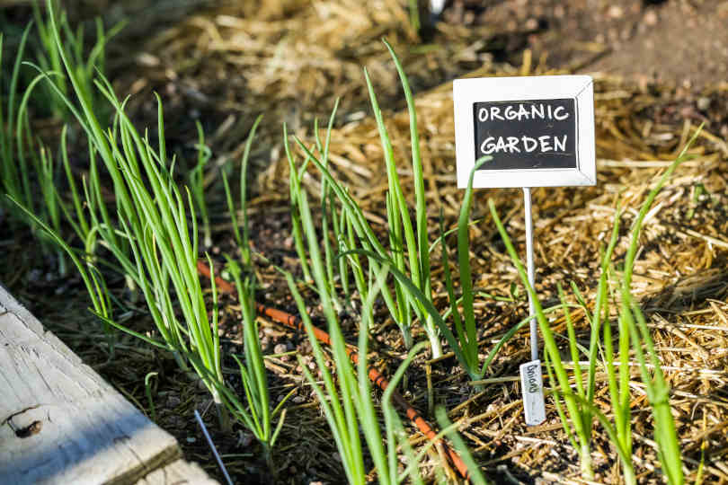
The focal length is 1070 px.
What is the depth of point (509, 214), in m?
1.031
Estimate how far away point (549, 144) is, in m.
0.766
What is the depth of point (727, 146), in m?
1.067
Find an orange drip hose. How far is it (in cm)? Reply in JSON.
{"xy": [353, 357], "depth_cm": 83.5}
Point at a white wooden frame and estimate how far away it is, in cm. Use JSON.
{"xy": [525, 93], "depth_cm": 76.8}
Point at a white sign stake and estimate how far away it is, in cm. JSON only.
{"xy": [526, 159], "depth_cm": 77.2}
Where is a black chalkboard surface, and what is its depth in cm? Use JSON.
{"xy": [527, 134], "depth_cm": 76.9}
